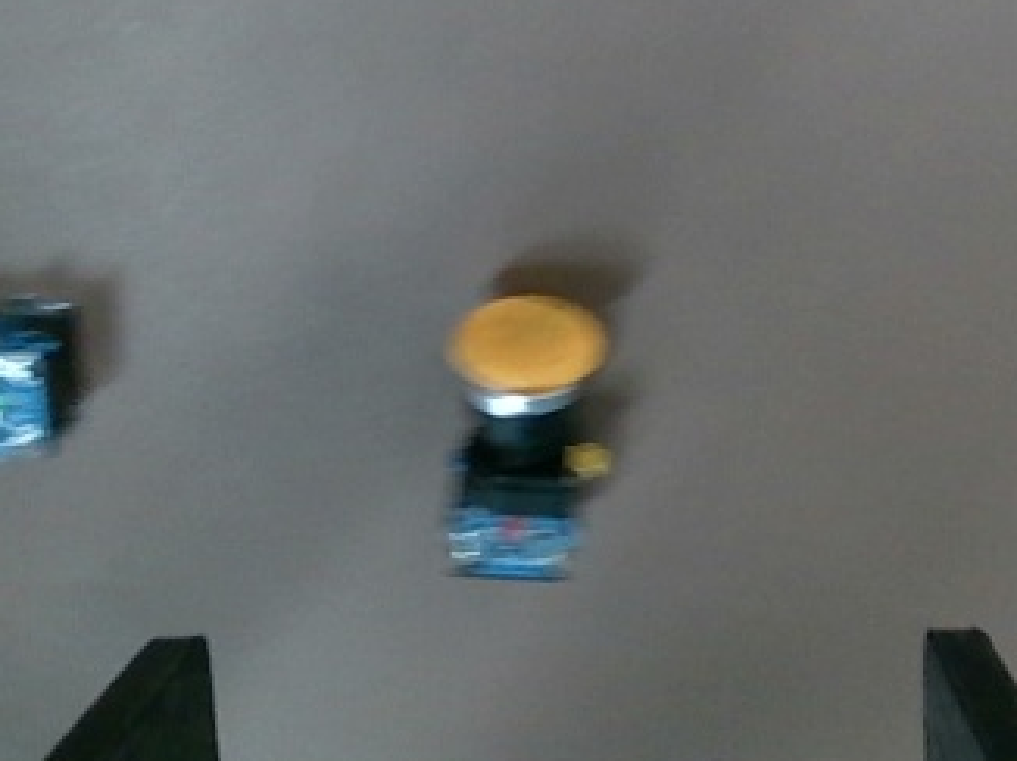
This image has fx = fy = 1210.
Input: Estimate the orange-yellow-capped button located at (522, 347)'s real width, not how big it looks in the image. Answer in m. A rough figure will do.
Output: 0.03 m
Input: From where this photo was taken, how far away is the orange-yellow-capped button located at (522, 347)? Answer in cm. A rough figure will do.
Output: 32 cm
